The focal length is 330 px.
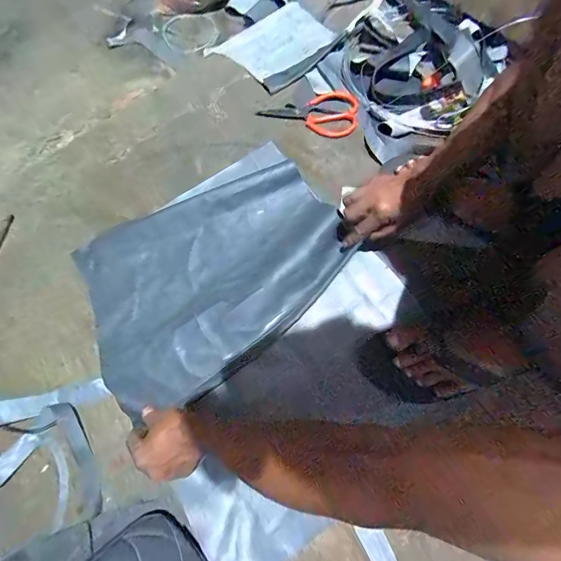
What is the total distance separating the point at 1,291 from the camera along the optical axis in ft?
1.876

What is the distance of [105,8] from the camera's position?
1004 mm

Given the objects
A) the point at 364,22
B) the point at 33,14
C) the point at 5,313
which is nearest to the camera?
the point at 5,313

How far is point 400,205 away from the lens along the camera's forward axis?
1.551ft

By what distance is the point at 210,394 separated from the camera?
0.501 metres

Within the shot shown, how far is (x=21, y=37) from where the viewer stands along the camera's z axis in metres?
1.019

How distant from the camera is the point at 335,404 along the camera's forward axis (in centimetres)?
47.6

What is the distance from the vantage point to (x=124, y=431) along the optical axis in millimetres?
489

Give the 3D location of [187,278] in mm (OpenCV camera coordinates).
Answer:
(-161, -3, 568)

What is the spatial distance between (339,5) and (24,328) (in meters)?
0.942

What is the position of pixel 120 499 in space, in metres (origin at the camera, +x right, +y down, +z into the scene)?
(-0.226, 0.310, 0.462)

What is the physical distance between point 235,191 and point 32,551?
57.3cm

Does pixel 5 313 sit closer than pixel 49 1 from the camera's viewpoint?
Yes

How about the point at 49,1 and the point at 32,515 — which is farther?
the point at 49,1

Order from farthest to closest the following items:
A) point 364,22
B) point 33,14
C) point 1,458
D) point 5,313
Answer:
point 33,14 → point 364,22 → point 5,313 → point 1,458

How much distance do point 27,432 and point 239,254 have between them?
0.426 m

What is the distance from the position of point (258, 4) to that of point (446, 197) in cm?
87.1

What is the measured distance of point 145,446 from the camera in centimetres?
41.9

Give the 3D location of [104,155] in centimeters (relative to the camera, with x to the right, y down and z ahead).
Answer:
(-35.3, -25.1, 65.5)

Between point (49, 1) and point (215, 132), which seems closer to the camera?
point (215, 132)

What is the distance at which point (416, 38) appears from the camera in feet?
2.157

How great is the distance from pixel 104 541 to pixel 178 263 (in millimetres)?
398

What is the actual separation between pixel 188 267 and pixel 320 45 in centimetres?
55.7
